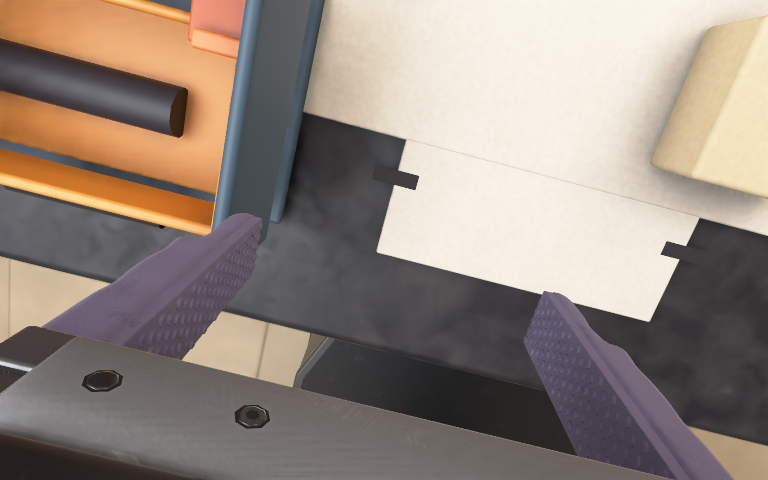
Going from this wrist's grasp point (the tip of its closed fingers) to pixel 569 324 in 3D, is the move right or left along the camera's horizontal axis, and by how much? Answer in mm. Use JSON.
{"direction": "right", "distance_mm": 56}

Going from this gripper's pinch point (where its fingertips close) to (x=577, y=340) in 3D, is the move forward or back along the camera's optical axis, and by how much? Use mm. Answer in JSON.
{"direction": "back", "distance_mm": 38}

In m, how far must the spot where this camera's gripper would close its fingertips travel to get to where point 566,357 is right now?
0.067

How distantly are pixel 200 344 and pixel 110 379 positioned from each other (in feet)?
3.770

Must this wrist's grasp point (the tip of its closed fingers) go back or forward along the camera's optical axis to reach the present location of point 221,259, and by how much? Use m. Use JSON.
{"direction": "back", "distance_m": 0.046}

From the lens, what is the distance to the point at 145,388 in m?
0.065

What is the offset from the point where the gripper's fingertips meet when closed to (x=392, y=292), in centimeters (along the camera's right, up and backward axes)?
(0.2, -2.9, -22.1)

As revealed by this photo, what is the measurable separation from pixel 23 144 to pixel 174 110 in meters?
0.131

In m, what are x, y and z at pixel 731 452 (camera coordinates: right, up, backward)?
(0.847, -0.518, -1.152)

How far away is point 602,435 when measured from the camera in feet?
0.401

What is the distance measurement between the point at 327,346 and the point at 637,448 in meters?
0.745

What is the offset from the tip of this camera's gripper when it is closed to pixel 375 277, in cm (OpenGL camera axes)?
(-1.2, -1.5, -21.7)

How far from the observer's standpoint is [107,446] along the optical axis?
0.055 metres

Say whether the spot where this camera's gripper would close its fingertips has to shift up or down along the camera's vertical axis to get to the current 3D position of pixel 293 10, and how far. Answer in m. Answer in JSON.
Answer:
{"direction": "up", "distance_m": 0.141}

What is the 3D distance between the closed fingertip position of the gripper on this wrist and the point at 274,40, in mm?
140

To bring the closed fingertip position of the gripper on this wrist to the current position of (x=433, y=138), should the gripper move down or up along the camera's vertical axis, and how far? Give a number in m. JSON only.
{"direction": "up", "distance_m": 0.094}

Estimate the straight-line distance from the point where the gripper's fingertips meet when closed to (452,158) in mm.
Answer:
203

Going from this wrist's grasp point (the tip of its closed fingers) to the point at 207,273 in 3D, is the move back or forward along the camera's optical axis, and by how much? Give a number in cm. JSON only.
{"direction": "back", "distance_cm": 5.6}

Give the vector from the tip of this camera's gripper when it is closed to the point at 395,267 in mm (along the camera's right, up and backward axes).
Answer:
(5, -7, -214)

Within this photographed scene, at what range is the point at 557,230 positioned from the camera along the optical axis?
1.244ft
